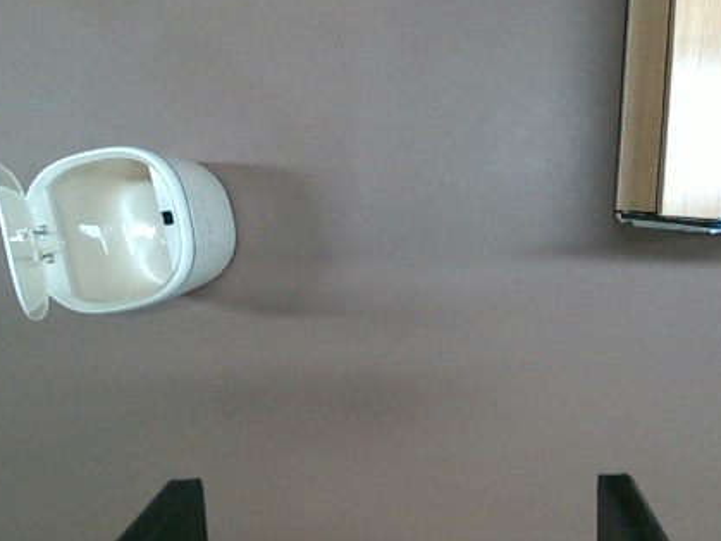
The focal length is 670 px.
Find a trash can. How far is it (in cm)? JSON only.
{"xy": [126, 228], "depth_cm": 57.9}
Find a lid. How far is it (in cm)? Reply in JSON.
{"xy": [11, 243], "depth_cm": 47.8}
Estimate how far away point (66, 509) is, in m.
0.686
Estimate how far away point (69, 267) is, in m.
0.534
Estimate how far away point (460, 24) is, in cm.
63.7
